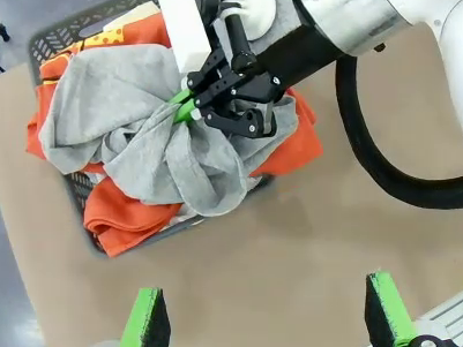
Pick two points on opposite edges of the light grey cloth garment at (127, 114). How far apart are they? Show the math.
Actual span: about 21.5 cm
Endpoints: (57, 88), (259, 164)
Span in pixels = sqrt((259 - 57)^2 + (164 - 88)^2) = 216 px
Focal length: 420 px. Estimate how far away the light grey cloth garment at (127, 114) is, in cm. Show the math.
Depth = focal length * actual span / span in pixels = 420 * 21.5 / 216 = 41.8 cm
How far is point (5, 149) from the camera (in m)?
0.560
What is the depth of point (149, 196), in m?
0.396
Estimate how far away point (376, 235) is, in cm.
57.5
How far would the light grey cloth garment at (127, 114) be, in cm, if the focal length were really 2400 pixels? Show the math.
Depth = focal length * actual span / span in pixels = 2400 * 21.5 / 216 = 238.9 cm
